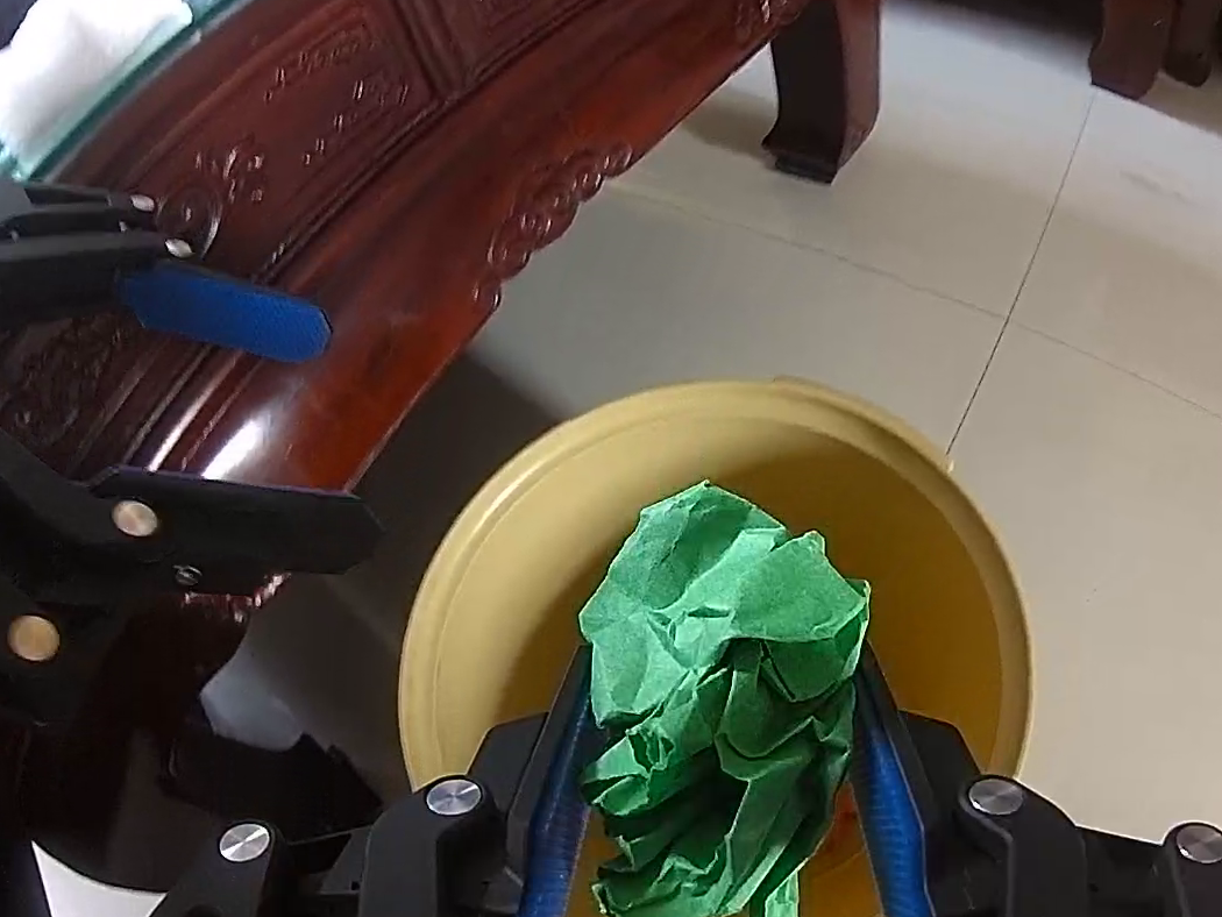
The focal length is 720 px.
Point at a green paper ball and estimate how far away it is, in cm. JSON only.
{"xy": [720, 729], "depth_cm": 9.2}
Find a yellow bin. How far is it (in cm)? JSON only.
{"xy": [988, 589], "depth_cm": 29.7}
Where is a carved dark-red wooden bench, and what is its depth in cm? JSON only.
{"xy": [441, 42], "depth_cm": 31.4}
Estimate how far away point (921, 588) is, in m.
0.38
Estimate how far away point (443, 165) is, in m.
0.35
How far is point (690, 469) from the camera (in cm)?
39.9
